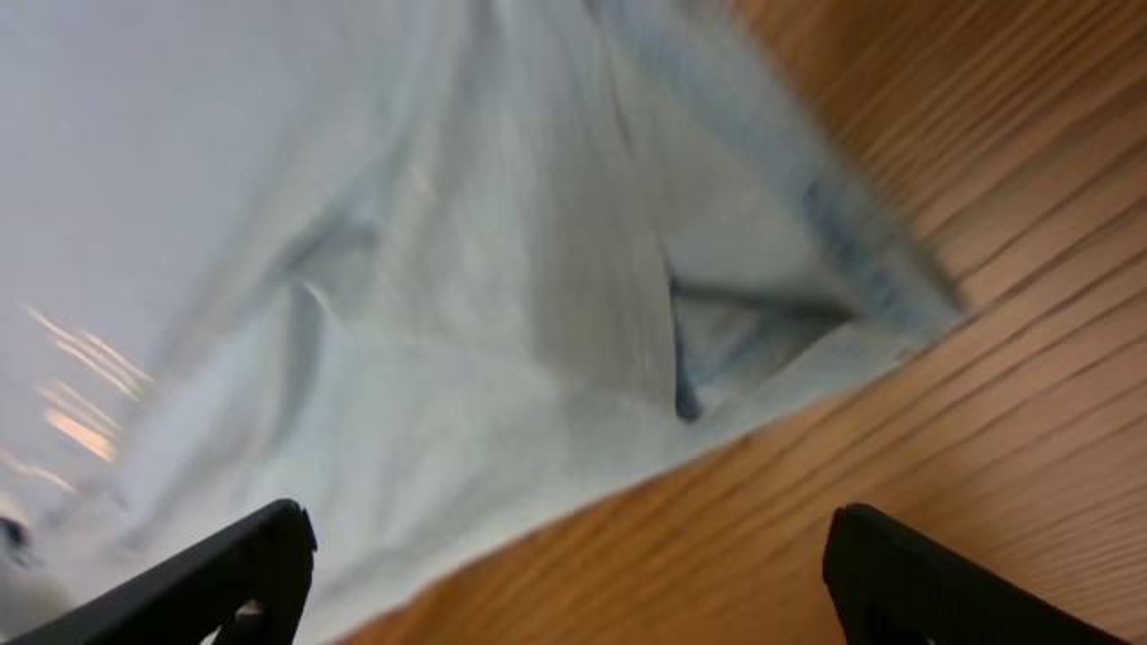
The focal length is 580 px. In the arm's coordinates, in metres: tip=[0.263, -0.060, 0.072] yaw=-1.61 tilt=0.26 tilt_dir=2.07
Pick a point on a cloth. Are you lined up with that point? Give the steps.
Cloth: at (448, 251)
Going straight down, the gripper lands at: (638, 284)
Error right in the picture ≈ -0.058 m
Error up in the picture ≈ 0.003 m
Picture right, in the arm's axes = (cos(yaw), sin(yaw)) = (cos(-1.61), sin(-1.61)) = (-0.039, -0.999)
Picture up, in the arm's axes = (-sin(yaw), cos(yaw)) = (0.999, -0.039)
Move = error right × picture right + error up × picture up = -0.058 × (-0.039, -0.999) + 0.003 × (0.999, -0.039) = (0.005, 0.058) m
Target = tip + move = (0.263, -0.060) + (0.005, 0.058) = (0.268, -0.002) m
Distance to move = √(0.005² + 0.058²) = 0.058 m
Lined up (within 0.02 m)? 0.058 ≥ 0.02, so no
